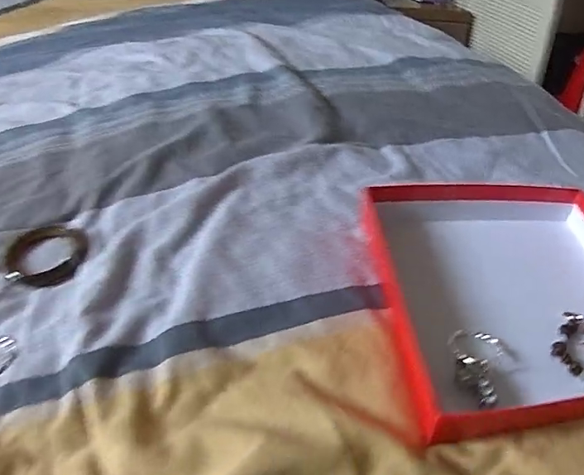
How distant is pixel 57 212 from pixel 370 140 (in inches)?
12.80

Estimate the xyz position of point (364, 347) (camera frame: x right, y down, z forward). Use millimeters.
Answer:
(47, 71, 322)

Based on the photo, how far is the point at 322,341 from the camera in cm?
32.6

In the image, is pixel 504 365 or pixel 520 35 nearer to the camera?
pixel 504 365

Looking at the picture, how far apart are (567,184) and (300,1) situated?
2.917 feet

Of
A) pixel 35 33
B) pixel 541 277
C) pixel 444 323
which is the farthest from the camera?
pixel 35 33

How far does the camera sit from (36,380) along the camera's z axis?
11.82 inches

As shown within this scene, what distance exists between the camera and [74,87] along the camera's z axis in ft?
2.395

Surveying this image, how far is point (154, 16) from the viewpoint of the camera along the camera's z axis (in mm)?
1091

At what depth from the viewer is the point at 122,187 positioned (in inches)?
18.63

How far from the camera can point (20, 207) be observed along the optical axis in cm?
46.1

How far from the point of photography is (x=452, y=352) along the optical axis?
0.320 metres

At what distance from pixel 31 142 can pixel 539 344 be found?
1.966 feet

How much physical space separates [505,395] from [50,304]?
335 mm

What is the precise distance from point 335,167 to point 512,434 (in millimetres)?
294

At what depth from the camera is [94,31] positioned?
3.355ft

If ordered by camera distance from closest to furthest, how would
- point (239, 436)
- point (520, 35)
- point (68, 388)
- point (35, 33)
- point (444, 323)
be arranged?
point (239, 436) → point (68, 388) → point (444, 323) → point (35, 33) → point (520, 35)

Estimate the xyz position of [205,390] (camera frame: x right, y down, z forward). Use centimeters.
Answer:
(-5.4, 9.1, 29.6)

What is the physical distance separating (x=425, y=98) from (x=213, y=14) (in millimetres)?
633

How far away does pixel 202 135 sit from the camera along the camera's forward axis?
545 mm

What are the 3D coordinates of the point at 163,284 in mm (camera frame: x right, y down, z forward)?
(-95, 32, 368)

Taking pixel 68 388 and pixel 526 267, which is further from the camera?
pixel 526 267
